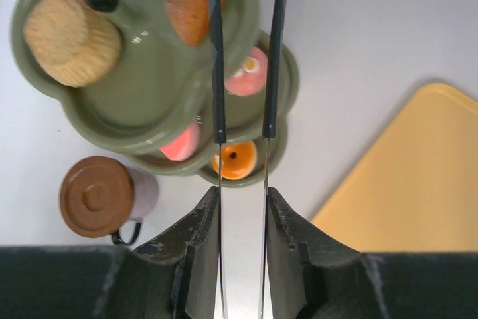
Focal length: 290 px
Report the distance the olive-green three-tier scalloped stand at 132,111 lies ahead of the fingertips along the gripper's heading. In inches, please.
About 3.3 inches.
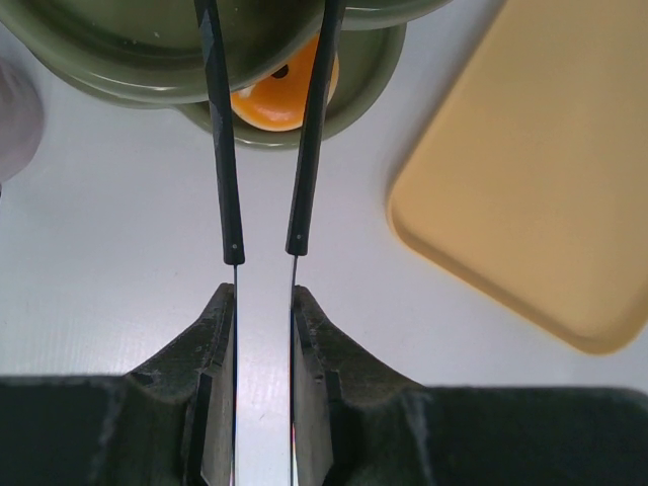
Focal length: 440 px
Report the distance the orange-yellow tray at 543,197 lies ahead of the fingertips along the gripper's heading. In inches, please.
About 5.4 inches.
